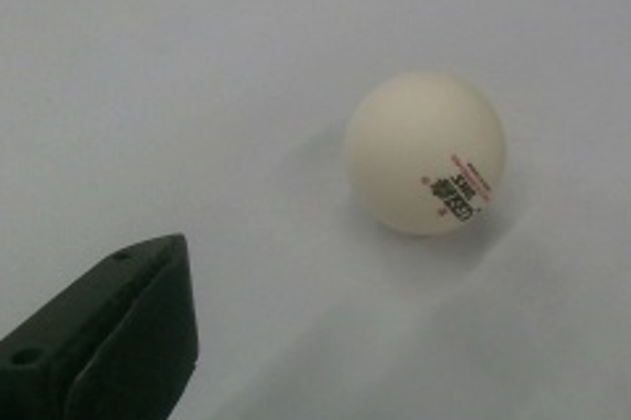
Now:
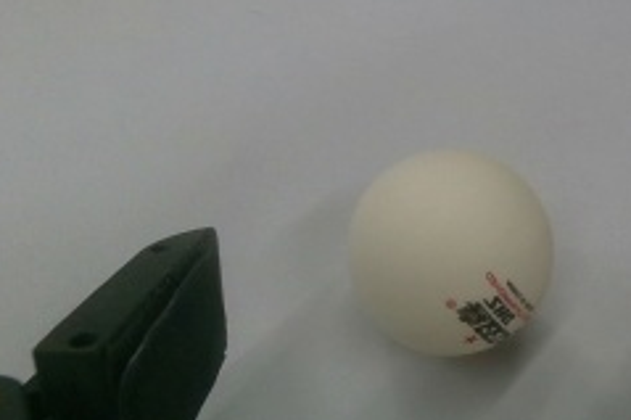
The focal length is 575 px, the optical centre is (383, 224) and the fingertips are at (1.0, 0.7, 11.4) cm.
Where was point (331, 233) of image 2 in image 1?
[327, 154]
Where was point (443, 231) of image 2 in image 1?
[417, 128]
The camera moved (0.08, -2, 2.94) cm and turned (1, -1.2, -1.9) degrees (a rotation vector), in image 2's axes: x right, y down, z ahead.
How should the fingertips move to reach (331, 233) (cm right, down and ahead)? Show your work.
In image 1: (327, 154)
Lens distortion: small
With the camera's turn undone = (327, 154) rotated by (-1, 1.2, 1.9) degrees = (341, 163)
Parallax in y = 163 - 233 = -70 px
Pixels from centre = 163 - 224 = -61 px
Depth = (focal length * move down - pixels from centre * move ahead) / parallax = (575 * (-2) - (-61) * 2.94) / (-70) = (-1150 - (-179.34)) / (-70) = -970.66 / (-70) = 13.9 cm
Right of the camera = (x - centre x) * depth / focal length = (331 - 383) * 13.9 / 575 = -1.3 cm
Down from the camera = (y - centre y) * depth / focal length = (233 - 224) * 13.9 / 575 = 0.2 cm
Offset = (right, down, depth) - fingertips = (-1.3, 0.2, 13.9) - (1.0, 0.7, 11.4) = (-2.3, -0.5, 2.5) cm
Is that point where the fingertips would close? no
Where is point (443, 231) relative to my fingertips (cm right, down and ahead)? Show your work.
In image 1: (417, 128)
Lens distortion: small
With the camera's turn undone = (417, 128) rotated by (-1, 1.2, 1.9) degrees = (432, 140)
Parallax in y = 140 - 231 = -91 px
Pixels from centre = 140 - 224 = -84 px
Depth = (focal length * move down - pixels from centre * move ahead) / parallax = (575 * (-2) - (-84) * 2.94) / (-91) = (-1150 - (-246.96)) / (-91) = -903.04 / (-91) = 9.9 cm
Right of the camera = (x - centre x) * depth / focal length = (443 - 383) * 9.9 / 575 = 1.0 cm
Down from the camera = (y - centre y) * depth / focal length = (231 - 224) * 9.9 / 575 = 0.1 cm
Offset = (right, down, depth) - fingertips = (1.0, 0.1, 9.9) - (1.0, 0.7, 11.4) = (0.0, -0.6, -1.5) cm
Is that point where the fingertips would close? maybe
